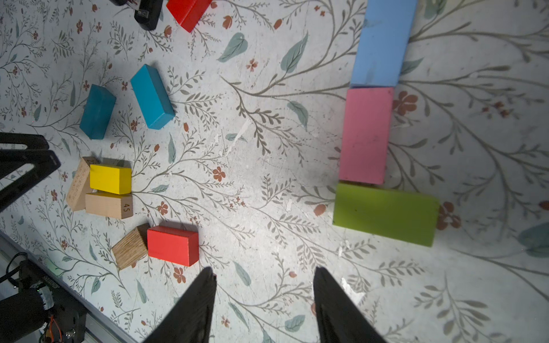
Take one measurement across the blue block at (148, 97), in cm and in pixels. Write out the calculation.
Actual size ~ 3.3 cm
Edge pixels: (138, 102), (165, 91)
Apparent size = sqrt((165 - 138)**2 + (102 - 91)**2) = 29 px
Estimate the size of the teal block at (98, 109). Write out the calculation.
Actual size ~ 6.4 cm
Edge pixels: (89, 138), (105, 88)
Apparent size = sqrt((105 - 89)**2 + (138 - 88)**2) = 52 px
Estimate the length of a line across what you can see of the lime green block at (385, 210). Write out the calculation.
Actual size ~ 3.0 cm
Edge pixels: (380, 235), (390, 189)
Apparent size = sqrt((390 - 380)**2 + (235 - 189)**2) = 47 px
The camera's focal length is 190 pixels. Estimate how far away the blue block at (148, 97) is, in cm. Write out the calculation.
Depth = focal length * actual size / apparent size = 190 * 3.3 / 29 = 21.6 cm
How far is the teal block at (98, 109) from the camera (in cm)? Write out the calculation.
Depth = focal length * actual size / apparent size = 190 * 6.4 / 52 = 23.4 cm
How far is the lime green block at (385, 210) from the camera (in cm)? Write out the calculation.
Depth = focal length * actual size / apparent size = 190 * 3.0 / 47 = 12.1 cm
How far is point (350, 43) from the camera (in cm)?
14.6
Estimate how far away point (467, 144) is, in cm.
12.3
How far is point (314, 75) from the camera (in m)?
0.16
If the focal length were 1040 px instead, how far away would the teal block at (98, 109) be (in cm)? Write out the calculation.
Depth = focal length * actual size / apparent size = 1040 * 6.4 / 52 = 128.0 cm
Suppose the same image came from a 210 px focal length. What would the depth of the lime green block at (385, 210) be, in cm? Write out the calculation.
Depth = focal length * actual size / apparent size = 210 * 3.0 / 47 = 13.4 cm
